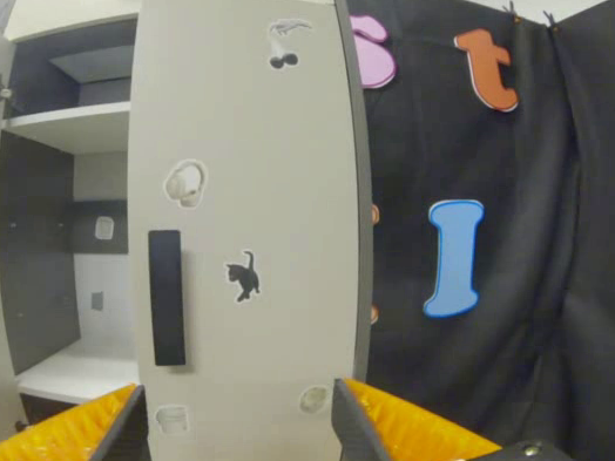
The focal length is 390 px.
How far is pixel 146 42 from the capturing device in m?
0.34

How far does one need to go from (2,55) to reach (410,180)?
83.7 cm

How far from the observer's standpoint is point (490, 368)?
3.043 feet

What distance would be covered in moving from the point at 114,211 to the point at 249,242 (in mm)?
435

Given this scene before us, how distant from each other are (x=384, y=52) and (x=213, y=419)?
90.2 cm

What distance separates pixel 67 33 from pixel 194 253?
1.437 feet

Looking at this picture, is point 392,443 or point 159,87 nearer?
point 392,443

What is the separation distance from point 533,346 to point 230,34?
1.16m

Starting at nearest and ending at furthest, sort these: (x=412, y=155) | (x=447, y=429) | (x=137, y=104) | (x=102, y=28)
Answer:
(x=447, y=429) < (x=137, y=104) < (x=102, y=28) < (x=412, y=155)

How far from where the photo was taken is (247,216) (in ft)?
1.32

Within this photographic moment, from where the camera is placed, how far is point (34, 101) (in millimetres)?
473

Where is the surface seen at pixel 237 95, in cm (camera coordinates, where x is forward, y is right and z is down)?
(39.0, -7.3, -17.2)

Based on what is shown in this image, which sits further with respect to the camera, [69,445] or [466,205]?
[466,205]

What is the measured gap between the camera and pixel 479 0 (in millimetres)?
1268

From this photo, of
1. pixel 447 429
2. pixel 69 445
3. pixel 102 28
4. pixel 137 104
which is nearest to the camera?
pixel 69 445

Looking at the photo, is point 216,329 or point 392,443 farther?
point 216,329

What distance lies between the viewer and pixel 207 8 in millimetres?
362

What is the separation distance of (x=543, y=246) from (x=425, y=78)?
1.946ft

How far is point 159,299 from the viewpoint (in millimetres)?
363

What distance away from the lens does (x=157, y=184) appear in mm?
366

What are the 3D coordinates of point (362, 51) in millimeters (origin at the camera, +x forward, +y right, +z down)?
(791, 148, -475)

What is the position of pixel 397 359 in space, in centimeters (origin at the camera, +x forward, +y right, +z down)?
(88.0, 23.8, 36.2)

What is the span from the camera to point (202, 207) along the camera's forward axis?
0.39m
